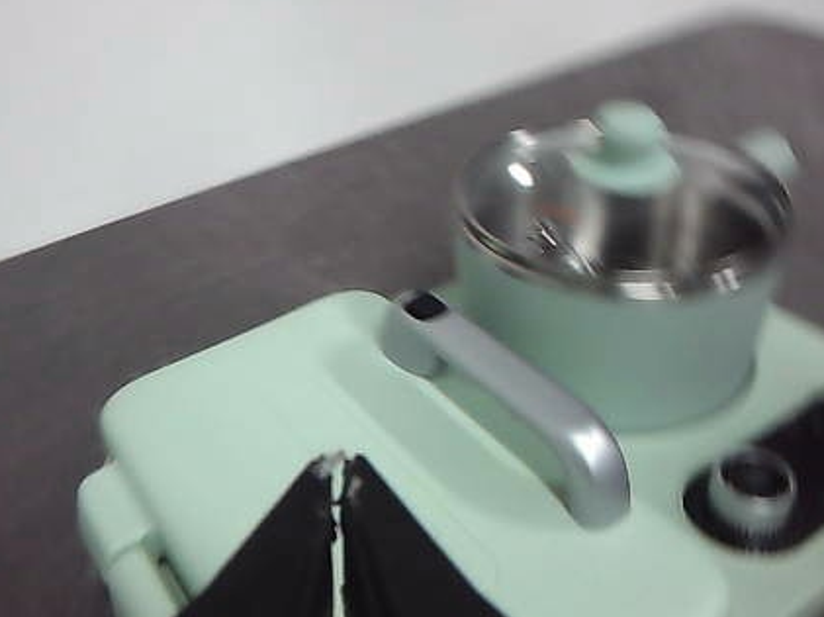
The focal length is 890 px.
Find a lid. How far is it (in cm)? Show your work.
Location: (611, 204)
Opposite edges: (467, 165), (785, 232)
Size in pixels = sqrt((785 - 467)^2 + (232 - 165)^2) = 325 px
Actual size ≈ 15.5 cm
Depth = focal length * actual size / size in pixels = 890 * 15.5 / 325 = 42.4 cm
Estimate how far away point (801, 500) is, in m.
0.380
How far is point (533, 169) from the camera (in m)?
0.489
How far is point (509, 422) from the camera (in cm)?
38.3
